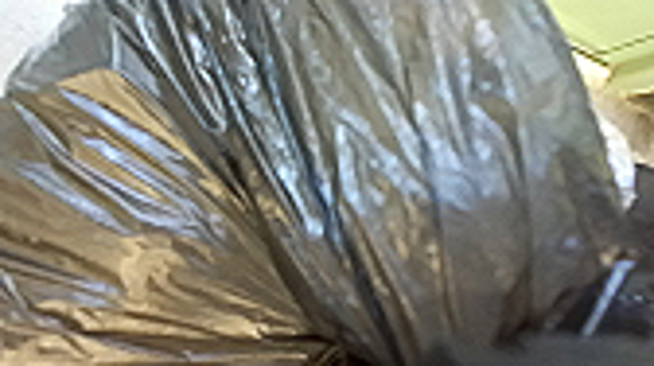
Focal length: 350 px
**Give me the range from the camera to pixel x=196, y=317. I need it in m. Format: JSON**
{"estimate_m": 0.136}

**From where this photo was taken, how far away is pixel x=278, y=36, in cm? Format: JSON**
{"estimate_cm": 13.2}

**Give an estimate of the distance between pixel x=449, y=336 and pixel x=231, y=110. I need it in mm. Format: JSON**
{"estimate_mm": 113}

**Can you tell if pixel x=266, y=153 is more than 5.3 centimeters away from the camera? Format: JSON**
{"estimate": true}

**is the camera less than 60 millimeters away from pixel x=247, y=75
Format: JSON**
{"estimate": false}

